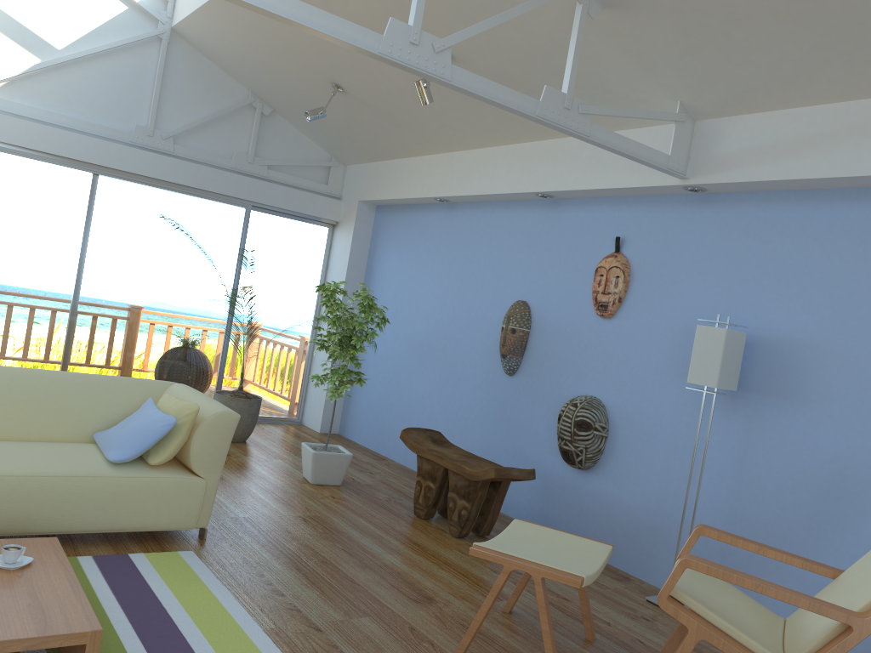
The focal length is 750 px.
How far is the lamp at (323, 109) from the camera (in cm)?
578.4
